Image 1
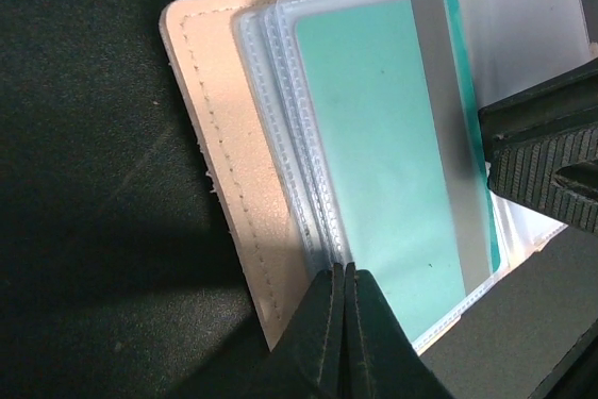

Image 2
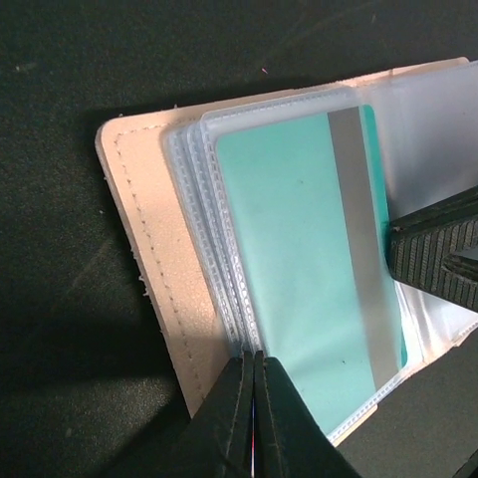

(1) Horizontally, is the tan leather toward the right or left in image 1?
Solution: Left
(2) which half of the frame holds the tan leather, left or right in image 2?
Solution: Left
